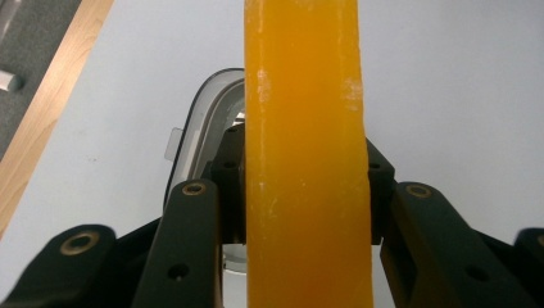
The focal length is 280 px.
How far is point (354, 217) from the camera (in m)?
0.07
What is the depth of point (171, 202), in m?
0.07
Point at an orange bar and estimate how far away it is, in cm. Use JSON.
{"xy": [307, 159], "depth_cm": 7.5}
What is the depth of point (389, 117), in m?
0.21
